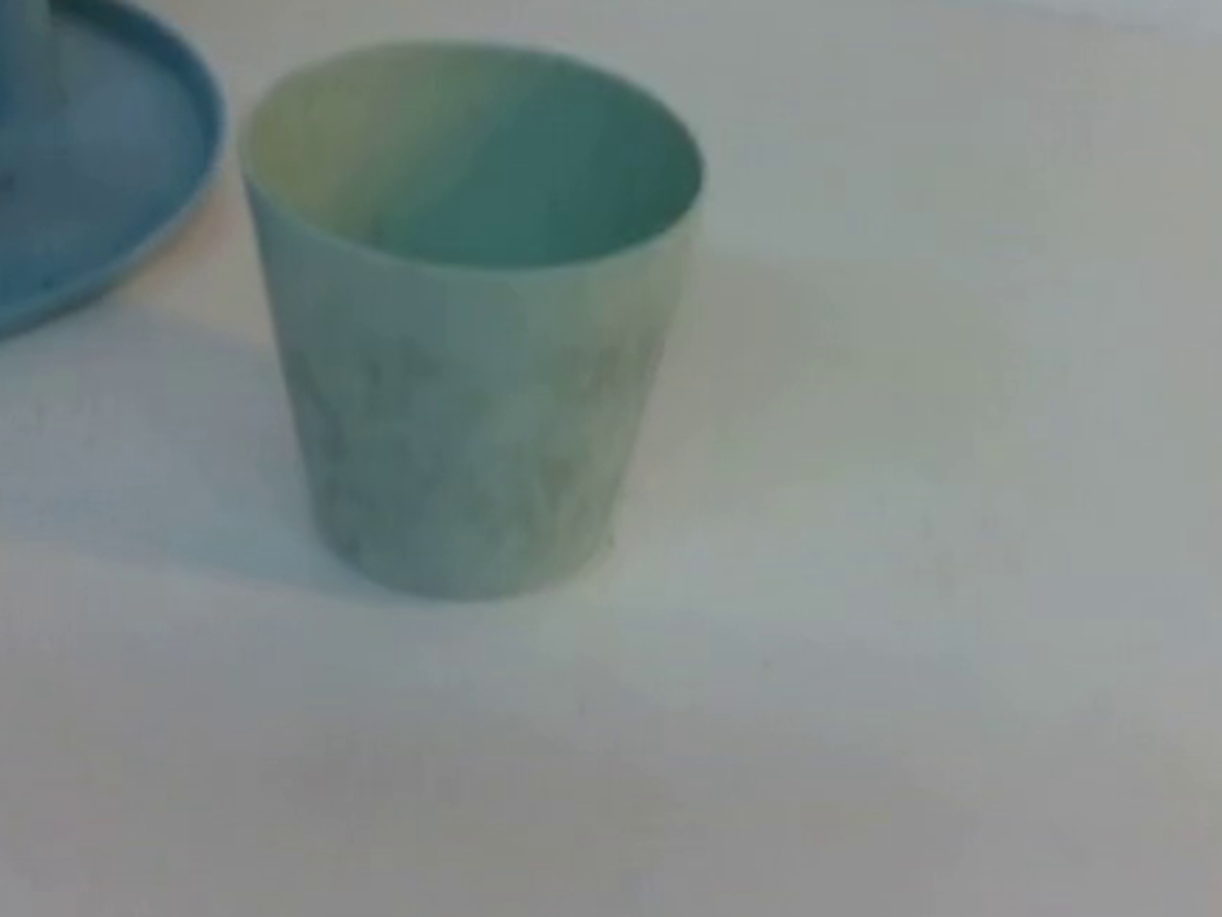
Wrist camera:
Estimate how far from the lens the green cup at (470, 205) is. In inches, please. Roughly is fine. about 13 in
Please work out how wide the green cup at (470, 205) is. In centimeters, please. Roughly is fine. about 7 cm
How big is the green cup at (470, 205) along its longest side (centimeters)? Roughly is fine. about 10 cm
